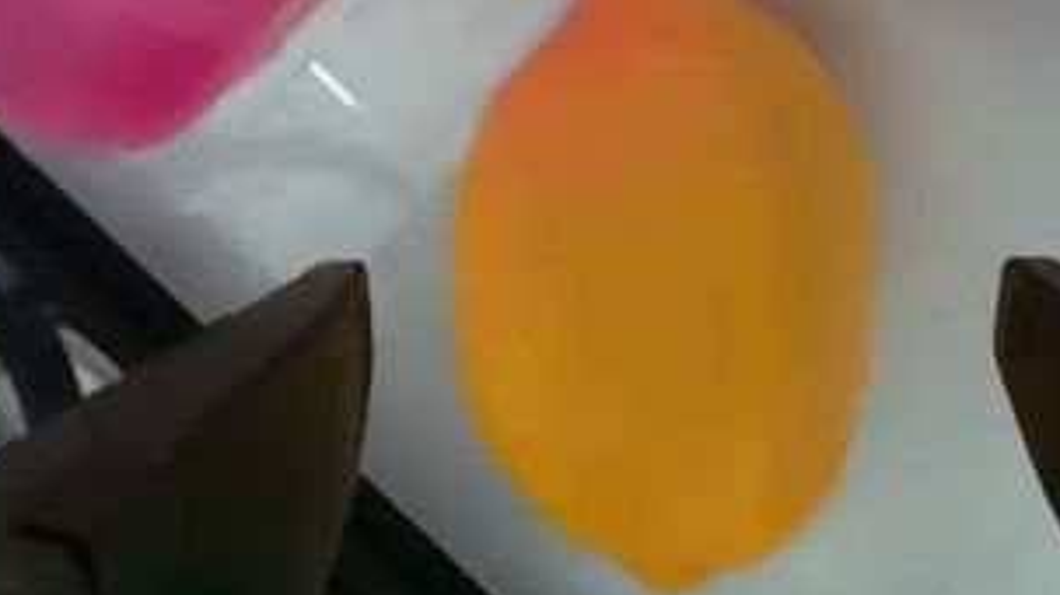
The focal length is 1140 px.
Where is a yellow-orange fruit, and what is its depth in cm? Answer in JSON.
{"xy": [666, 267], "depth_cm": 11.5}
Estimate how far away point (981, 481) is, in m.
0.171
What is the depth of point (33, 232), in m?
0.197
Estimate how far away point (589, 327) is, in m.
0.119
